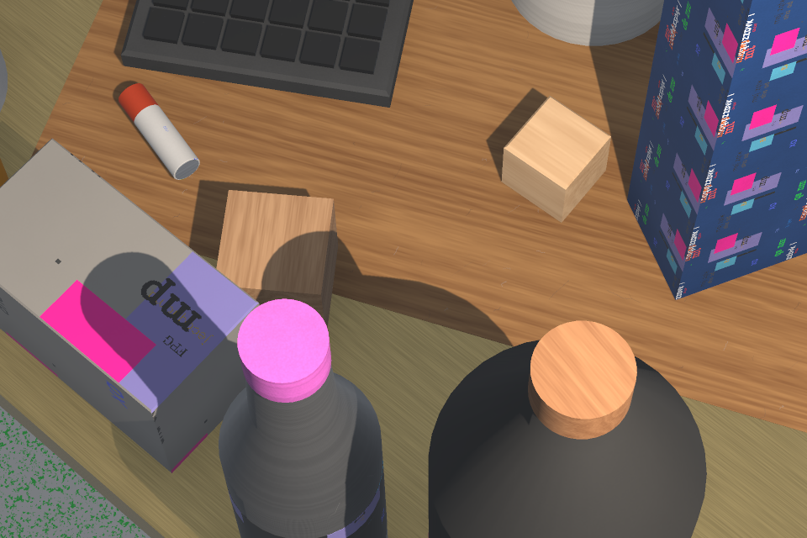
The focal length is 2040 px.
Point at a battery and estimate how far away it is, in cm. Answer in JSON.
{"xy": [159, 131], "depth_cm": 95.0}
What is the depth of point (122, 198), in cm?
86.9
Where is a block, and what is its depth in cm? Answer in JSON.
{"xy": [555, 158], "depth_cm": 91.8}
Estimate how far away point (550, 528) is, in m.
0.61
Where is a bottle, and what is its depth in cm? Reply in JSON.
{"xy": [300, 435], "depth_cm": 70.3}
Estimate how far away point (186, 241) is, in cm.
94.1
